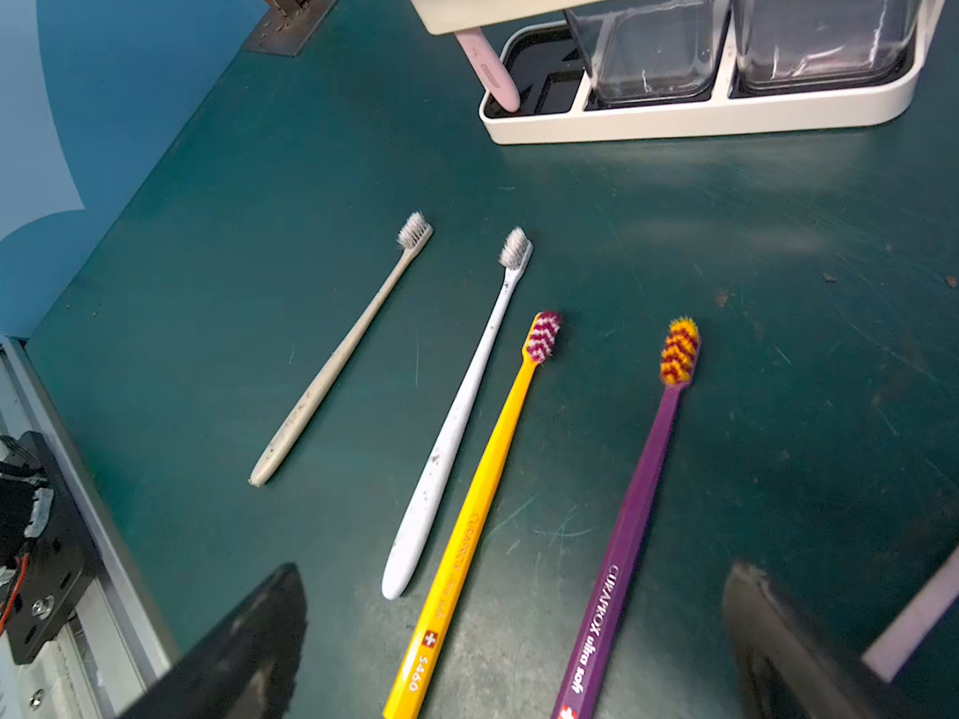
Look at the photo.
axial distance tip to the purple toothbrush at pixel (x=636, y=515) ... 73 millimetres.
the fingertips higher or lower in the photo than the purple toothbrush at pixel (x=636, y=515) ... Lower.
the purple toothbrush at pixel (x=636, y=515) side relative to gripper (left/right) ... Right.
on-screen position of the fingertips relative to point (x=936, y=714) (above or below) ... Above.
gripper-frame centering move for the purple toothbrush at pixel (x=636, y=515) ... 52 millimetres right; 57 millimetres down.
